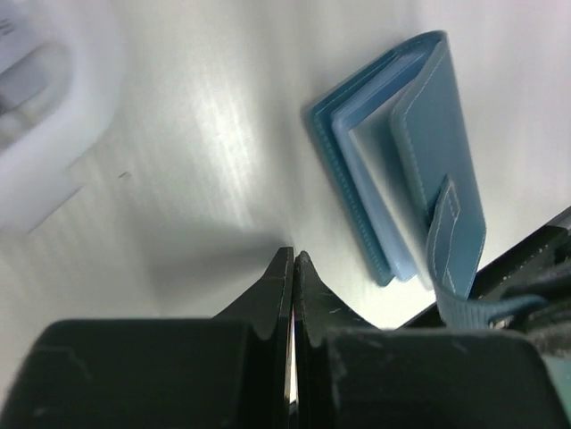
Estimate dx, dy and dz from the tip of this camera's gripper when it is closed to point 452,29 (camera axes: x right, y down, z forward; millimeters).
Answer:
(83, -115, 29)

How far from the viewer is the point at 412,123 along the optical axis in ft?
0.39

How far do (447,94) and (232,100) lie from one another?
0.293 ft

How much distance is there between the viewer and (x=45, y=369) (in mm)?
31

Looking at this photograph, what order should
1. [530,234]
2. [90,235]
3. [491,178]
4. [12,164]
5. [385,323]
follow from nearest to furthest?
1. [12,164]
2. [90,235]
3. [385,323]
4. [491,178]
5. [530,234]

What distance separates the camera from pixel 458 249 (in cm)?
14.9

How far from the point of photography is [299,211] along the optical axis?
0.15m

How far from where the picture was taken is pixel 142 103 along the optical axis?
0.358 ft

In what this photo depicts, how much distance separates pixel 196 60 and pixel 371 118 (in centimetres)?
7.0

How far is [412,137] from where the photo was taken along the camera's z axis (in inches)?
4.70

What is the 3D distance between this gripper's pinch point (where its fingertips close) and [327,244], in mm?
24

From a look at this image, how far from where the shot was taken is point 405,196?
0.496 feet

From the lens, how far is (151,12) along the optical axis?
0.344 feet

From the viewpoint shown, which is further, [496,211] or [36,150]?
[496,211]

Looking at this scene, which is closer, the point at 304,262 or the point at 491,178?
the point at 304,262

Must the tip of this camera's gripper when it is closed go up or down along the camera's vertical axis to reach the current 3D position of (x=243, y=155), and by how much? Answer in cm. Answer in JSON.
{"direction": "up", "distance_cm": 4.2}

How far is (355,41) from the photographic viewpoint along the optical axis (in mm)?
147

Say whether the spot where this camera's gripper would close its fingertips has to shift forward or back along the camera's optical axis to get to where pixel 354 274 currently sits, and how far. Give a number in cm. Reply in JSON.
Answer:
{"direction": "forward", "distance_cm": 3.0}

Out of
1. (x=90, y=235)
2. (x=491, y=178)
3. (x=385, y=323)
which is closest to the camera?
(x=90, y=235)

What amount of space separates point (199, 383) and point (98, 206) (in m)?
0.10

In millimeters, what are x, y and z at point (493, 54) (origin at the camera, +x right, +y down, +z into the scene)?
(119, -94, 201)

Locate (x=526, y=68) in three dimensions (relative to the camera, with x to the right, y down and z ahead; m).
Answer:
(0.154, -0.095, 0.223)

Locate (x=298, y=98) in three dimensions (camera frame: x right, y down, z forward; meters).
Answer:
(0.003, -0.046, 0.139)

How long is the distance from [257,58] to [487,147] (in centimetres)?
16.7

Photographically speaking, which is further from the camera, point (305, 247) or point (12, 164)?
point (305, 247)

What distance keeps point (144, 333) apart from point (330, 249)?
137 mm

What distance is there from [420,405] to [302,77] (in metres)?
0.13
